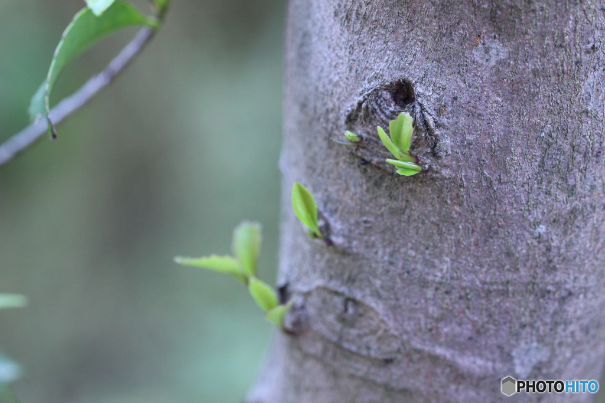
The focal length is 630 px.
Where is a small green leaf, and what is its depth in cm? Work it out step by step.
Position in the image: (215, 265)
Edge pixels: (175, 257), (246, 276)
Apparent size = sqrt((246 - 175)^2 + (276 - 257)^2) = 73 px
Actual size: about 2.5 cm
Distance from the camera = focal length * actual size / apparent size = 630 * 2.5 / 73 = 21.6 cm
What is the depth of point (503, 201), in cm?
18.2
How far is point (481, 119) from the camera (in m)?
0.175
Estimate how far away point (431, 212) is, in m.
0.187
